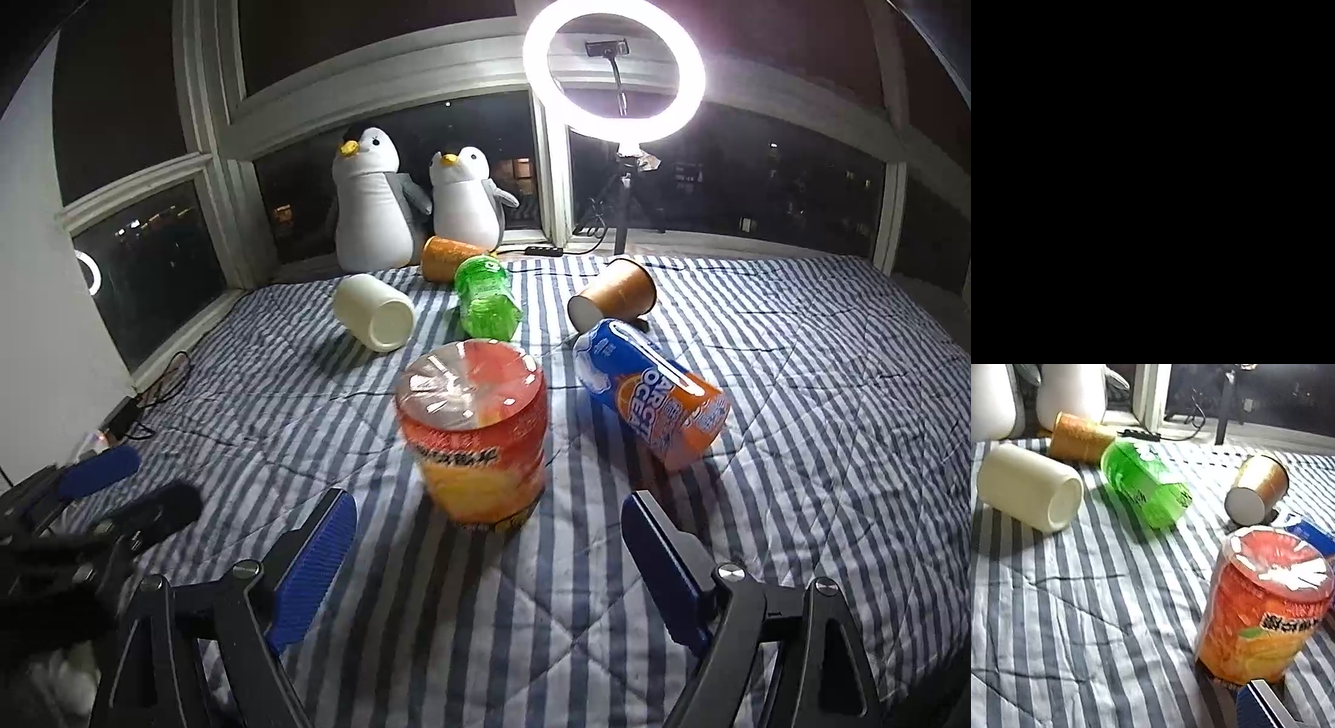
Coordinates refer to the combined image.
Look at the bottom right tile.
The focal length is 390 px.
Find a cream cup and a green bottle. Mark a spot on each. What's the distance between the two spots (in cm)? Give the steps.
Cream cup: at (1030, 487), depth ≈ 38.1 cm
Green bottle: at (1144, 482), depth ≈ 41.7 cm
Gap in the image plane ≈ 11.9 cm
Depth gap = 41.7 - 38.1 = 3.6 cm
Straight-line distance = sqrt(gap in the image plane^2 + depth gap^2) = sqrt(11.9^2 + 3.6^2) = 12.4 cm
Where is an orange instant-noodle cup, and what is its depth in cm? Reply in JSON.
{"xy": [1266, 605], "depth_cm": 21.7}
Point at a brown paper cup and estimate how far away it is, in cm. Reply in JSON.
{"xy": [1257, 492], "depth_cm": 42.3}
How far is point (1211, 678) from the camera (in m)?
0.28
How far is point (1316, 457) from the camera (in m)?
0.67
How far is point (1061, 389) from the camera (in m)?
0.59
